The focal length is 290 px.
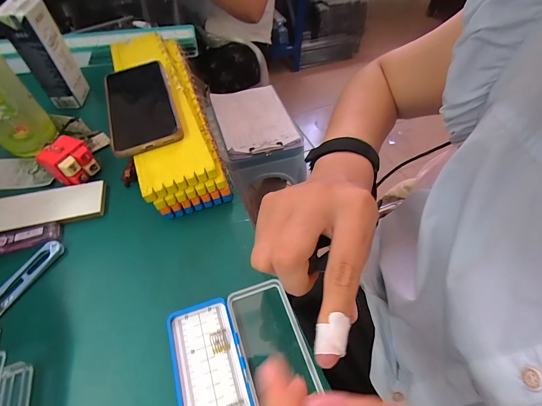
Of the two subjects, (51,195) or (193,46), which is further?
(193,46)

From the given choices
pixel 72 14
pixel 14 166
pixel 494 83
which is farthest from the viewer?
pixel 72 14

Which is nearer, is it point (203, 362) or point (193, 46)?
point (203, 362)

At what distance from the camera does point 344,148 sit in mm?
272

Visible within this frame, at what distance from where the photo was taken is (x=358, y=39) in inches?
72.68

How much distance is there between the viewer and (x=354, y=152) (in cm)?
26.8

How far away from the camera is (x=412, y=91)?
0.332 meters

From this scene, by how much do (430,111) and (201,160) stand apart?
27.7cm

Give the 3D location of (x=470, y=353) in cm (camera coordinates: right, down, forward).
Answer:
(13.7, 10.4, 19.6)

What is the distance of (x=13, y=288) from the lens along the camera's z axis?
0.277 metres

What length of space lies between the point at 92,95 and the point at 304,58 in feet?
4.642

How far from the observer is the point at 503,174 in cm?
19.6

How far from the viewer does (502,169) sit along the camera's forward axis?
0.644ft

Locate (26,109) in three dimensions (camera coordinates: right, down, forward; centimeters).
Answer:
(-29.9, -11.4, 35.0)

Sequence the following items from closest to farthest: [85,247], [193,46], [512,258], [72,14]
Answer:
1. [512,258]
2. [85,247]
3. [193,46]
4. [72,14]

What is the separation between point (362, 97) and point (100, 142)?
0.354 m

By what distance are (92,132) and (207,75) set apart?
0.753m

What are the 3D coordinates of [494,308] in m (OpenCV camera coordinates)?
(0.150, 0.071, 0.191)

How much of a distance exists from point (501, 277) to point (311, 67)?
1.683 m

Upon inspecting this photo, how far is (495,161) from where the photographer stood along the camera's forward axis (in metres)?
0.197

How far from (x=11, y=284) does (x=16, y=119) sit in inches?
7.78

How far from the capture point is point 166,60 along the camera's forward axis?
0.427 metres

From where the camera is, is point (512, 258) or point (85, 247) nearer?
point (512, 258)
